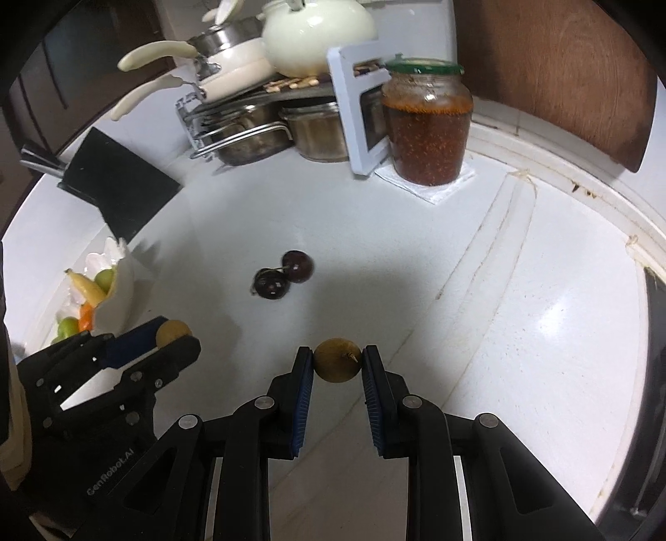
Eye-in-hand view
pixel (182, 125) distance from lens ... 0.37m.
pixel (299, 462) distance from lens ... 0.14m.
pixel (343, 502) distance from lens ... 0.12m.
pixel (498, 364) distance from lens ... 0.15m.
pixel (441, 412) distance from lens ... 0.07m.
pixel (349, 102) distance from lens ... 0.20m.
